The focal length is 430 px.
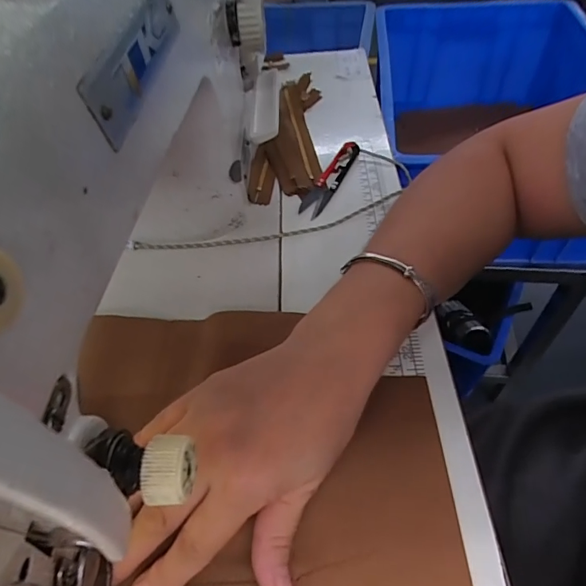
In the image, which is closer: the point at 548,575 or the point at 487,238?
the point at 487,238

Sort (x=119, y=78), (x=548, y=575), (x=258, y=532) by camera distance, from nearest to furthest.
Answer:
(x=119, y=78) < (x=258, y=532) < (x=548, y=575)

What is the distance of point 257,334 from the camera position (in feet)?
0.98

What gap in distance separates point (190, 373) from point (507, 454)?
29.0 centimetres

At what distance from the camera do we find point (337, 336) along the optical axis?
23.2cm

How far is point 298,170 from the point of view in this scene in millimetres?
421

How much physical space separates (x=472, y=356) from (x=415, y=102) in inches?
21.10

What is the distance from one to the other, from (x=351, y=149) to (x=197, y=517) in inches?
13.63

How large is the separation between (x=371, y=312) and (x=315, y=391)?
56mm

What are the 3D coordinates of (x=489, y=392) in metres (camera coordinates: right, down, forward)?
(0.442, 0.223, 0.977)

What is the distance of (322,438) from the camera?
211mm

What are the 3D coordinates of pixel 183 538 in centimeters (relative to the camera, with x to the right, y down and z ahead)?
(-5.2, 11.6, 20.5)

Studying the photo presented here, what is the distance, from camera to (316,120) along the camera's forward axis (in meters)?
0.66

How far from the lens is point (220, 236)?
1.221ft

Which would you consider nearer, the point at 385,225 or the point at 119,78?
the point at 119,78

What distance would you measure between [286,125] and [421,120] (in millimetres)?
579

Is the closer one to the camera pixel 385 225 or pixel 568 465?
pixel 385 225

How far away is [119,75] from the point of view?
0.16 meters

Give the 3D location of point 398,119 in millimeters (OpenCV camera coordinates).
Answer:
(226, -372, 931)

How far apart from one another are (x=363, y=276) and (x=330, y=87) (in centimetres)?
39.2

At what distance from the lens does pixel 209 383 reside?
238mm

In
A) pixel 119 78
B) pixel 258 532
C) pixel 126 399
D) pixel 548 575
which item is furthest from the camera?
pixel 548 575

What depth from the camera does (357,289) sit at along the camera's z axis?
0.826 feet
